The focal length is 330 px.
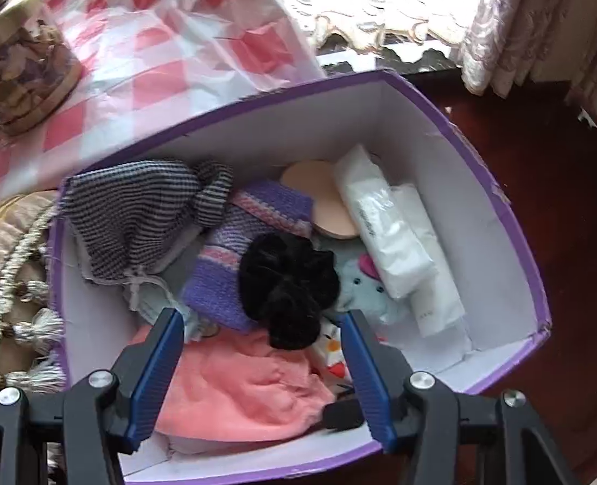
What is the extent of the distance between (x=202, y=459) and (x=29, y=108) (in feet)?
1.27

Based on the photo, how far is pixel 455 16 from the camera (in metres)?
0.84

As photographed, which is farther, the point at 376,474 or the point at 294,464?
the point at 376,474

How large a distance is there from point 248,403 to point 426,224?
20.4 cm

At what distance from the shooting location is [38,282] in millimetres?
177

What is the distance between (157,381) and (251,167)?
246mm

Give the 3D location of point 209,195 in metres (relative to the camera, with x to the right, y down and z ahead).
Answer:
(-0.070, -0.037, 0.255)

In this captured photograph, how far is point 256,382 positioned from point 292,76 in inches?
10.25

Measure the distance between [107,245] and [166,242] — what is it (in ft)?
0.17

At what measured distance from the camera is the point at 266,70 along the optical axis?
0.901ft

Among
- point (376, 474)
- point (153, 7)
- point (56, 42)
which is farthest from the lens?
point (376, 474)

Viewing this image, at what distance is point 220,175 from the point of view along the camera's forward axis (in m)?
0.26

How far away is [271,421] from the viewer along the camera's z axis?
214 mm

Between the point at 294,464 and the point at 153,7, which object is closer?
the point at 294,464

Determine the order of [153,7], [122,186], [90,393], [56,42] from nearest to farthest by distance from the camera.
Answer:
[90,393]
[122,186]
[56,42]
[153,7]

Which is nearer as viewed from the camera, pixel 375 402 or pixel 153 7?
pixel 375 402

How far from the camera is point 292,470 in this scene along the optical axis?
5.60 inches

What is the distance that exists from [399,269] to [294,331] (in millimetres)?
88

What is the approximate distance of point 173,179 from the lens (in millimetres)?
239

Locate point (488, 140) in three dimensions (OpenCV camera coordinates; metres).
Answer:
(0.644, -0.328, 0.948)

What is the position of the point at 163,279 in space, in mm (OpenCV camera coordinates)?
(-120, 34, 281)

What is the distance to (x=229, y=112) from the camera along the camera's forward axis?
241mm

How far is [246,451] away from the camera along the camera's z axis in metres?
0.21
